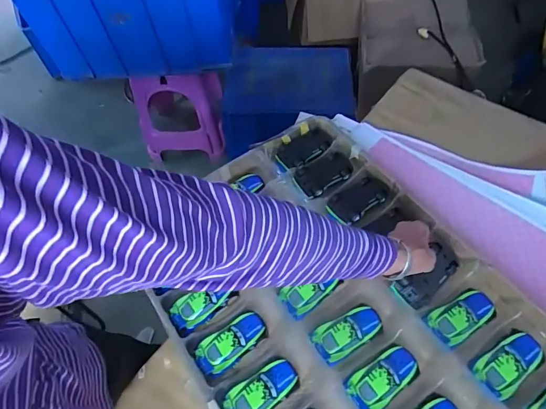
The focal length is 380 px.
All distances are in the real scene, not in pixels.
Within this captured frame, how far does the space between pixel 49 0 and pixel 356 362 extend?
1195 mm

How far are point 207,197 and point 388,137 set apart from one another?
22.29 inches

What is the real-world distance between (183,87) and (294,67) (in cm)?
46.6

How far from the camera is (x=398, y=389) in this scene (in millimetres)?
513

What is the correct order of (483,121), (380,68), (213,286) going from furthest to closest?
(380,68) → (483,121) → (213,286)

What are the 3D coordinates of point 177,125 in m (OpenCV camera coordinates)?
(-0.515, -0.427, 2.032)

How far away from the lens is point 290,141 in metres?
0.76

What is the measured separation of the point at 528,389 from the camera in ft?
1.66

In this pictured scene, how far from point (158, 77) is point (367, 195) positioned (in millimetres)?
947

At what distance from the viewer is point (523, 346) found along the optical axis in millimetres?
528

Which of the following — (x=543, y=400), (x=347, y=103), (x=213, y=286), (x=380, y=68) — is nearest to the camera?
(x=213, y=286)

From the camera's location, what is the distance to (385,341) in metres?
0.55

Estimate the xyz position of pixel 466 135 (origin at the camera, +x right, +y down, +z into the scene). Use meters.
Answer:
(0.404, -0.145, 0.789)

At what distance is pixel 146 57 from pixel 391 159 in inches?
34.61

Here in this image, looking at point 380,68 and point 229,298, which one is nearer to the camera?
point 229,298

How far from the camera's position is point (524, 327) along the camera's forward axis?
1.844ft

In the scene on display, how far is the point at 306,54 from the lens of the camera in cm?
159.0

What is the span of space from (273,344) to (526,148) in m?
0.62

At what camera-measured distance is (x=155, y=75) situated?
1281 millimetres

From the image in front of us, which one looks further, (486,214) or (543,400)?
(486,214)

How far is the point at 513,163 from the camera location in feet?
2.41

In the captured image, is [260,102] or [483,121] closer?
[483,121]

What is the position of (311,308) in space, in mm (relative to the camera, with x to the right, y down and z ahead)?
(59, 161, 584)
